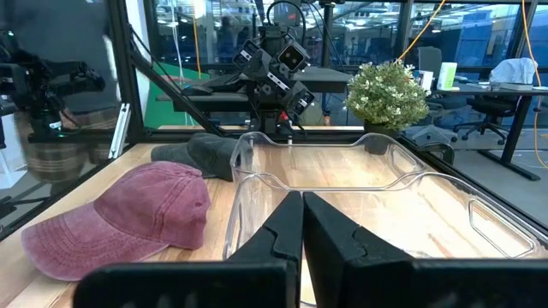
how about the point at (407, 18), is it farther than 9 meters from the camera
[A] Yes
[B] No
B
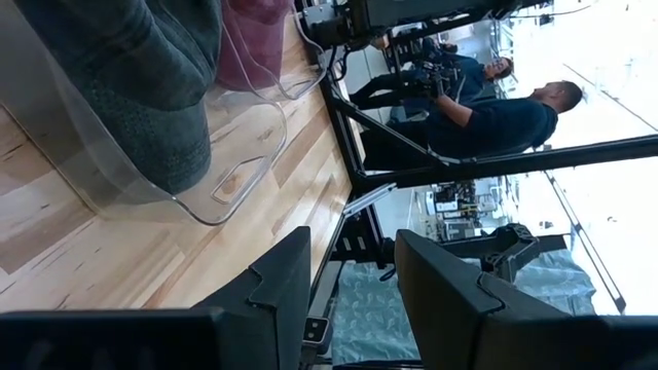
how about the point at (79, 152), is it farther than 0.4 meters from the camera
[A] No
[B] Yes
A
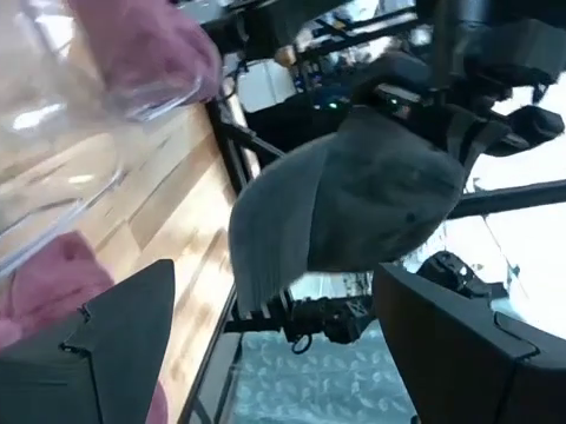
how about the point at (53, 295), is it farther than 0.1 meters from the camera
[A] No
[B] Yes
B
